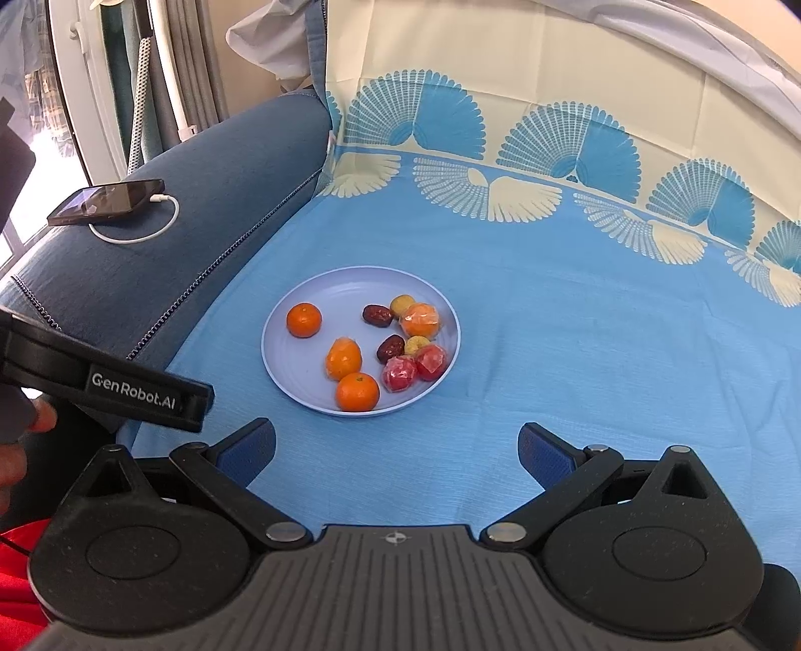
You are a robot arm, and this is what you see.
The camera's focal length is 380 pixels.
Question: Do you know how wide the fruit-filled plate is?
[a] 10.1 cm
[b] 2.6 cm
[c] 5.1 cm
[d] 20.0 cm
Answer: d

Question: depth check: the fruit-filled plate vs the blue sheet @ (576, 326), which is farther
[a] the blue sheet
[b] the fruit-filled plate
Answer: a

